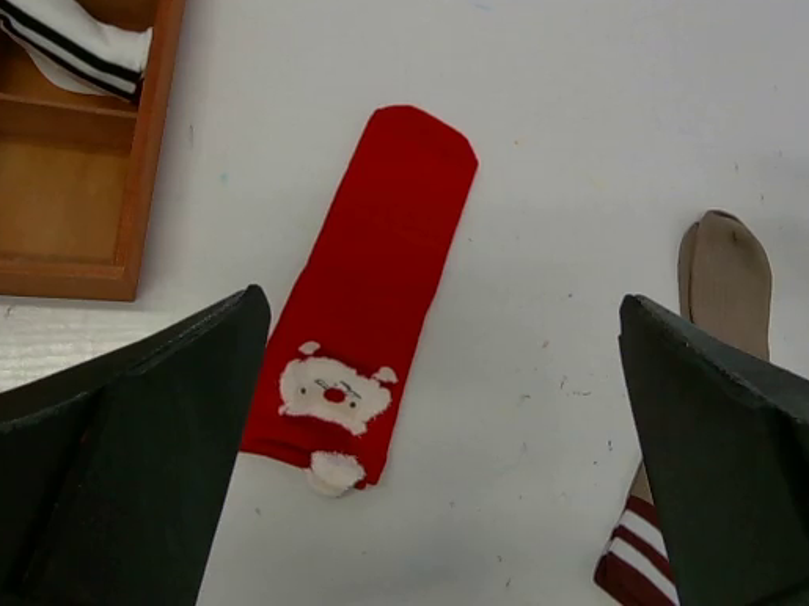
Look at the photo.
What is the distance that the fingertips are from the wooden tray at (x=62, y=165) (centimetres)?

29.3 cm

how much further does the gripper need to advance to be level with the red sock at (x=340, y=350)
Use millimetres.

91 mm

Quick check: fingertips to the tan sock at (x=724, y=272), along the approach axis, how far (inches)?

8.0 in

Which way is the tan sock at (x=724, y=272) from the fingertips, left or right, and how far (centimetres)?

Right by 20.7 cm

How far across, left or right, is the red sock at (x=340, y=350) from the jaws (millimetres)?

Left by 68 mm

